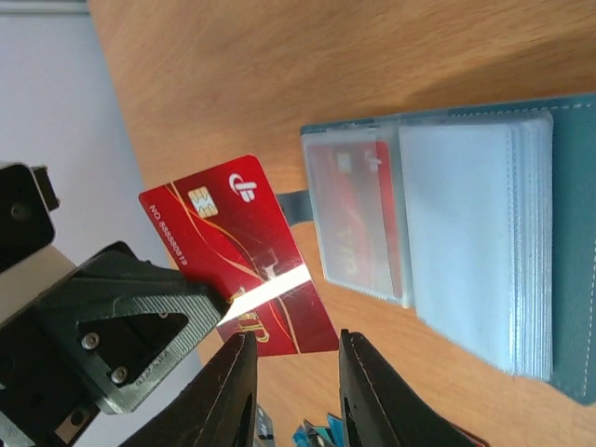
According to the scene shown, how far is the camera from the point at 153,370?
0.164 metres

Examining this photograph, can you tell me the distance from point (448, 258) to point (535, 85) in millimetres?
70

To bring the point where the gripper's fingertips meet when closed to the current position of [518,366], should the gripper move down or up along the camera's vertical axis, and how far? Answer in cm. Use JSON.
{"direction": "down", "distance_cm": 2.1}

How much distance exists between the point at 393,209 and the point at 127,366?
0.146 metres

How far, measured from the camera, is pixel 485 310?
142mm

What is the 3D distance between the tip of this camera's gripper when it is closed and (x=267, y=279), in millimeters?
50

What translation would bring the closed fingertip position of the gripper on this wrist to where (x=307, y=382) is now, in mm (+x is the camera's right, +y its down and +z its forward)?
(11, 118, 248)

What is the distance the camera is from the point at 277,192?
0.279 m

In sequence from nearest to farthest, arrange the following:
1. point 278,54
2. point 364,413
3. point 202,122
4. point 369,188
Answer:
1. point 364,413
2. point 369,188
3. point 278,54
4. point 202,122

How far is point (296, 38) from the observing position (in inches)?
8.31

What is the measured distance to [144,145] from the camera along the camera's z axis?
0.527 m

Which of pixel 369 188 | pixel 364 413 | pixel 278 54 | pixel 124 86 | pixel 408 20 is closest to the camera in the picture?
pixel 364 413

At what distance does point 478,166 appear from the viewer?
128mm

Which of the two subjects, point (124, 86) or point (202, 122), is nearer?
point (202, 122)

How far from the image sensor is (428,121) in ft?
0.490

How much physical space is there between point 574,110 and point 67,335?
20.6cm

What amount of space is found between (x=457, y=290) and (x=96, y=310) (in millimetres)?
152

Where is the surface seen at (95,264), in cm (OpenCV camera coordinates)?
(-9.9, 2.2, 18.0)

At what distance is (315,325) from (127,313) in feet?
0.261

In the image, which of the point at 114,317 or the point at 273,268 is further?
the point at 114,317

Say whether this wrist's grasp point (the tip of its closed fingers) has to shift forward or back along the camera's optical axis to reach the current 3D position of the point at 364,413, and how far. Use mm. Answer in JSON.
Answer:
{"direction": "back", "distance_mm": 28}

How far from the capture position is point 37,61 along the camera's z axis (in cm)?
55.9

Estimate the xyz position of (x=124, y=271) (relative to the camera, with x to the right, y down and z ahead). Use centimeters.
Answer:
(-8.0, 2.4, 17.1)

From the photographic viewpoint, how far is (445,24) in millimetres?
142

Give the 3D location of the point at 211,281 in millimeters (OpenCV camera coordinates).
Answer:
(-34, 25, 150)

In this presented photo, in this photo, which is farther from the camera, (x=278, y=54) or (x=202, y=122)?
(x=202, y=122)

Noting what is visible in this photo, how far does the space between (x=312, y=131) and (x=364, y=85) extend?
4.1 centimetres
